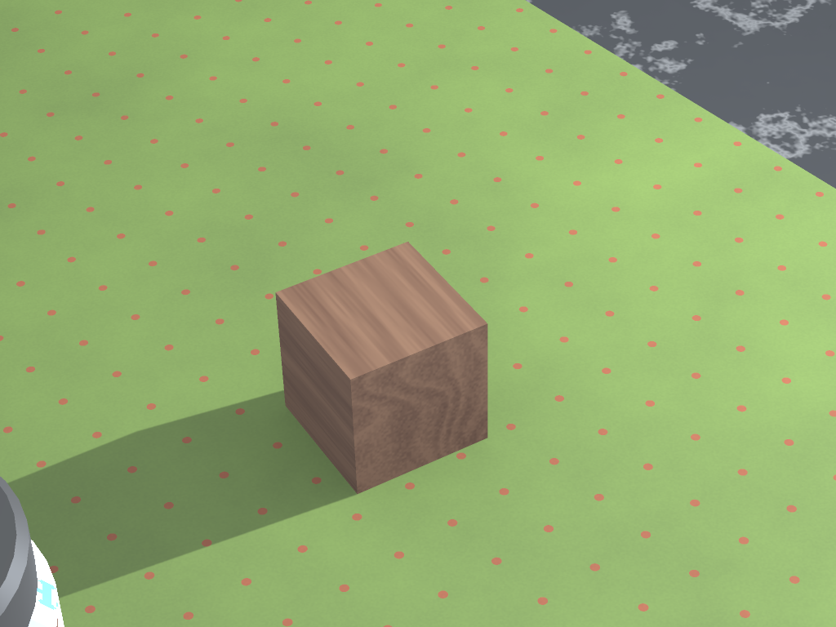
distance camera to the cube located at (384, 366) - 19.7 inches
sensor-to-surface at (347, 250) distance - 23.4 inches
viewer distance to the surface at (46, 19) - 27.3 inches
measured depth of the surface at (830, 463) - 20.7 inches
